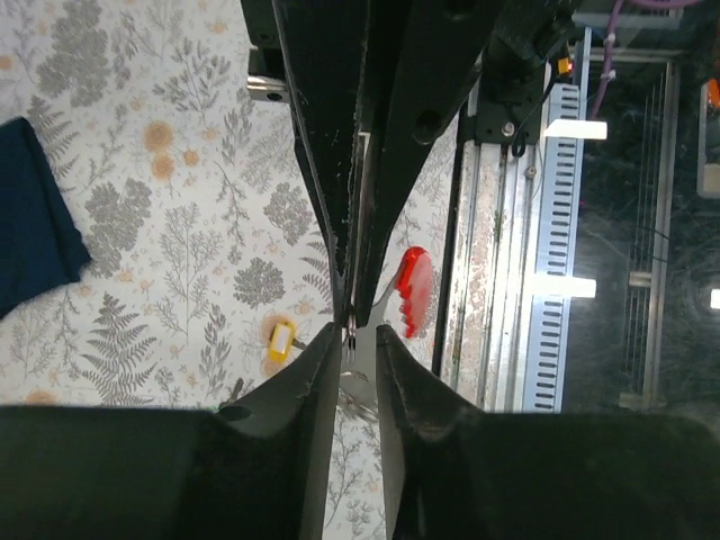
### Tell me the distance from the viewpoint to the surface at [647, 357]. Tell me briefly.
It's about 457 millimetres away.

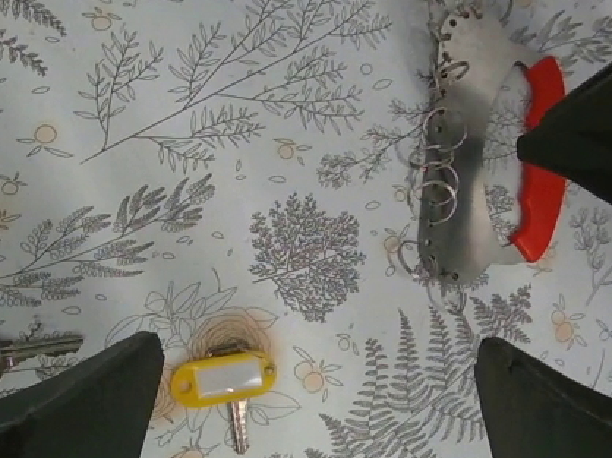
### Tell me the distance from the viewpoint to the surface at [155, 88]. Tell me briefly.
It's about 268 millimetres away.

